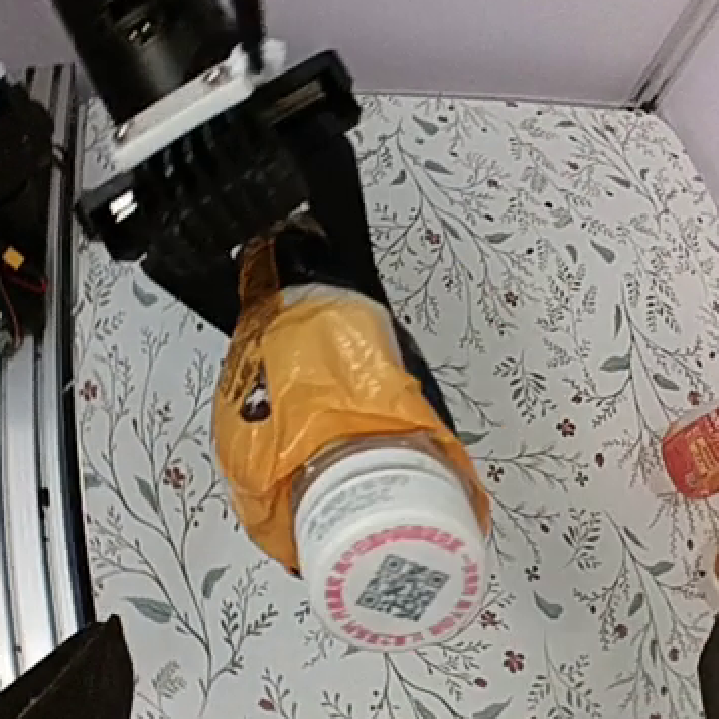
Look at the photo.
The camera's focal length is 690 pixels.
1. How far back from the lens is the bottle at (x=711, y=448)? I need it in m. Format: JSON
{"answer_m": 0.481}
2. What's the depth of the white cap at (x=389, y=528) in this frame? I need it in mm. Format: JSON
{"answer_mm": 94}
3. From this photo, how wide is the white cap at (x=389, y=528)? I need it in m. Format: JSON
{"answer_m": 0.027}
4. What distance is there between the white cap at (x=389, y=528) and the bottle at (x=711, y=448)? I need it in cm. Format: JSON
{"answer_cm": 45.8}
